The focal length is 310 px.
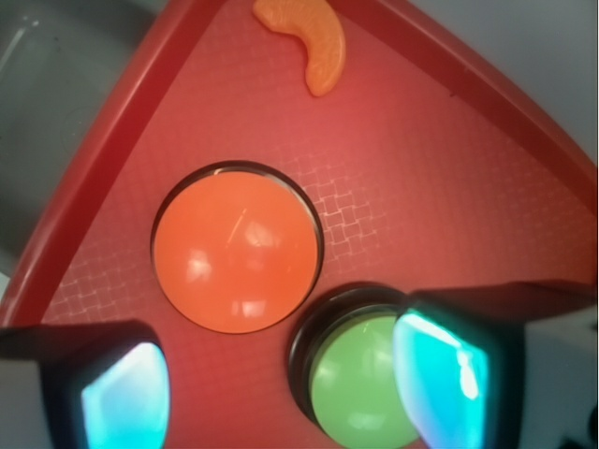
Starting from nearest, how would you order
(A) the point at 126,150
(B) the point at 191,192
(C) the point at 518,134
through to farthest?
(B) the point at 191,192 → (A) the point at 126,150 → (C) the point at 518,134

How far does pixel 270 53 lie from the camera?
0.155 meters

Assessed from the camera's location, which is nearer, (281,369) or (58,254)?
(58,254)

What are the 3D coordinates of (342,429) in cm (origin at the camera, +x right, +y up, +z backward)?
(2.7, -9.4, -14.0)

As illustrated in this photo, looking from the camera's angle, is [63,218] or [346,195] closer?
[63,218]

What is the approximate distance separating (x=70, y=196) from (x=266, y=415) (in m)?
0.150

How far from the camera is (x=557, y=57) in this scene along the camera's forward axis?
0.510 ft

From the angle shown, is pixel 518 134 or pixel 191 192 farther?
pixel 518 134

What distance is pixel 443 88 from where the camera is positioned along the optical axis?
0.555 ft

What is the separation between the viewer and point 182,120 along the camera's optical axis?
153 millimetres

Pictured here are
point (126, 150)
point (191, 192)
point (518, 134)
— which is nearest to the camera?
point (191, 192)

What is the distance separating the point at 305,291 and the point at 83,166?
112mm

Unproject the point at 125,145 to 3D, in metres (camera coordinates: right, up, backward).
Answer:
(-0.076, 0.040, -0.145)

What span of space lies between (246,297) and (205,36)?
13.1 centimetres

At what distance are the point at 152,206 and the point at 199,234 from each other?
4.4 centimetres

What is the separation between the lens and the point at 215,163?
0.155 metres

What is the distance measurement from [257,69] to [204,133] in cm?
4.3

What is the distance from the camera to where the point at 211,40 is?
0.497ft

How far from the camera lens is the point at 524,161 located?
178 millimetres

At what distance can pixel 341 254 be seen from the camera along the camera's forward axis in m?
0.167

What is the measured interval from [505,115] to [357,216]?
4.32 inches

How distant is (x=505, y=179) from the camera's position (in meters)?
0.177

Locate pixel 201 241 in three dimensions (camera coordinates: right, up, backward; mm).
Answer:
(-34, -5, -127)
